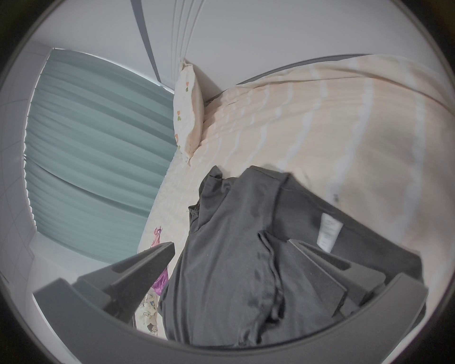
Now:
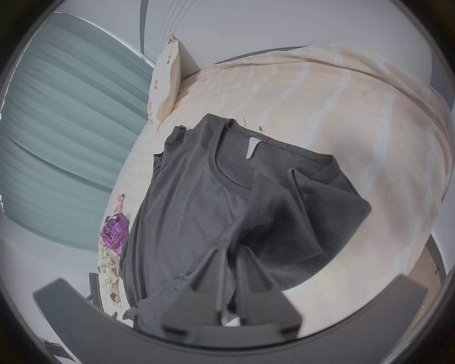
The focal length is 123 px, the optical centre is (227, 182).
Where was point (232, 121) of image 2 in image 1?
[288, 176]
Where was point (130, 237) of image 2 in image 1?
[170, 285]
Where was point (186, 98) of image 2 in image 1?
[214, 127]
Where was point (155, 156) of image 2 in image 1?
[190, 208]
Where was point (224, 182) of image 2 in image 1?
[288, 274]
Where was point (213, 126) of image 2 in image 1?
[263, 187]
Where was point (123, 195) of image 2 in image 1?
[159, 229]
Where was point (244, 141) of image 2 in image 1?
[314, 214]
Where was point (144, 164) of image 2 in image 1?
[179, 202]
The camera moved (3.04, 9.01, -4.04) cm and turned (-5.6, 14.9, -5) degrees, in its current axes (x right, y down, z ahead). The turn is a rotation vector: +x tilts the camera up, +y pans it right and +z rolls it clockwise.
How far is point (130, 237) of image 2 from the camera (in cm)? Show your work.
In image 1: (170, 285)
Lens distortion: too large to triangulate
Depth by eye ≈ 29.1 cm
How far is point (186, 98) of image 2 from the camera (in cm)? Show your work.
In image 1: (214, 127)
Lens distortion: too large to triangulate
Depth by eye ≈ 44.7 cm
